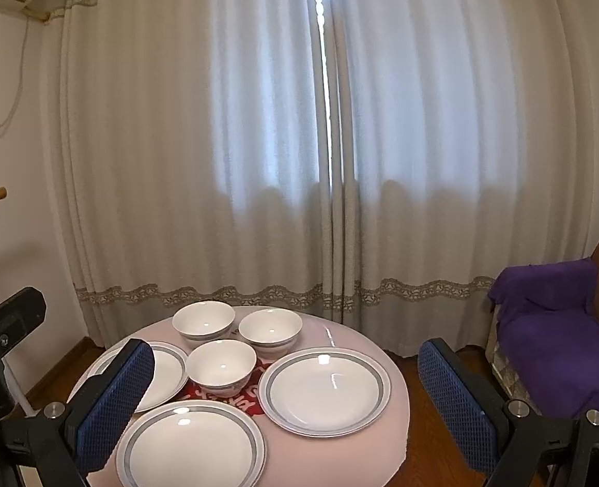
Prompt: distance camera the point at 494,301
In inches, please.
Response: 44.7

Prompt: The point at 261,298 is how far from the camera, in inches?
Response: 51.5

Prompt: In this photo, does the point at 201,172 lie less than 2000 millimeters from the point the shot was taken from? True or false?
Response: true

